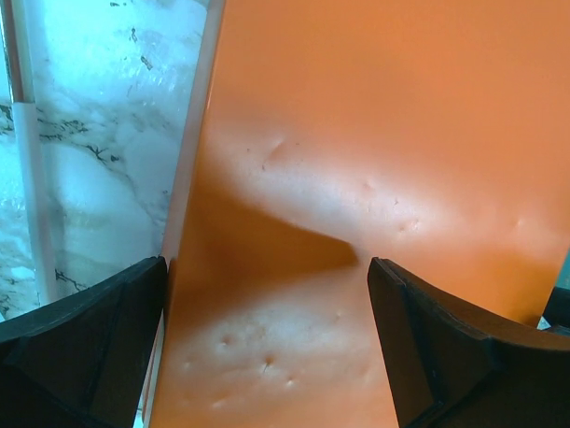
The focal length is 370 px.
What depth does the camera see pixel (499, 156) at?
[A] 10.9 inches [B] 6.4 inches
B
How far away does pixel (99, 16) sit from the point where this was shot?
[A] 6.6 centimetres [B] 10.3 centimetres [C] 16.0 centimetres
C
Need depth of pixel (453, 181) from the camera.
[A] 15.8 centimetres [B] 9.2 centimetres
A
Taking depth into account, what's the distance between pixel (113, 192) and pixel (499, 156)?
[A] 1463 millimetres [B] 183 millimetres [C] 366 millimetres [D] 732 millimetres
B
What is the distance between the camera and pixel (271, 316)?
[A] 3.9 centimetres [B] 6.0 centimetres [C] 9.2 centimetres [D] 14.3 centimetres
D
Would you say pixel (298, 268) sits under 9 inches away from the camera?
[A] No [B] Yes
B
